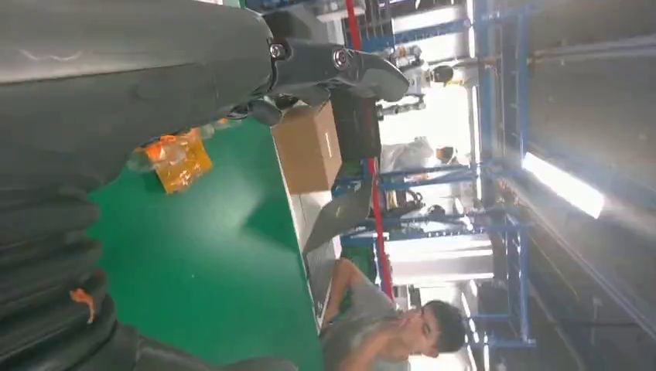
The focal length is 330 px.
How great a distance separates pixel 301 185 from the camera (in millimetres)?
890

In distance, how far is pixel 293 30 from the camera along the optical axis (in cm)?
81.4

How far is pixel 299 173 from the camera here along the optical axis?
880 millimetres

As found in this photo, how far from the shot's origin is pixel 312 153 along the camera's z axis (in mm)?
861

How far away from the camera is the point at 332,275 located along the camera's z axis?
120.9 centimetres
